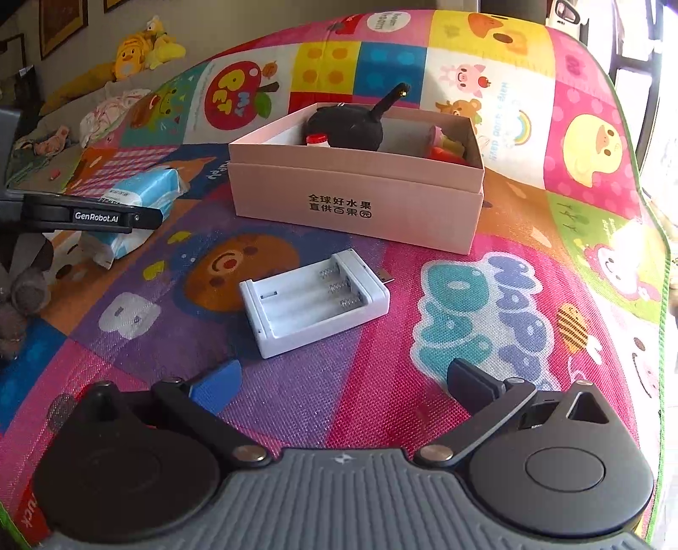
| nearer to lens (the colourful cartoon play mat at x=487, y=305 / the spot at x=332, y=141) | the colourful cartoon play mat at x=487, y=305 |
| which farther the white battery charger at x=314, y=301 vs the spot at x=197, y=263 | the spot at x=197, y=263 |
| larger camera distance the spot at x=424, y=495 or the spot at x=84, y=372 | the spot at x=84, y=372 |
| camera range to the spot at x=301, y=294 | 0.179 meters |
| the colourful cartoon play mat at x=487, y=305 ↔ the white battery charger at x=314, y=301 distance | 0.108 meters |
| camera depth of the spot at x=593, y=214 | 0.338 meters |
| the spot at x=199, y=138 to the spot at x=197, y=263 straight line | 0.373 meters |
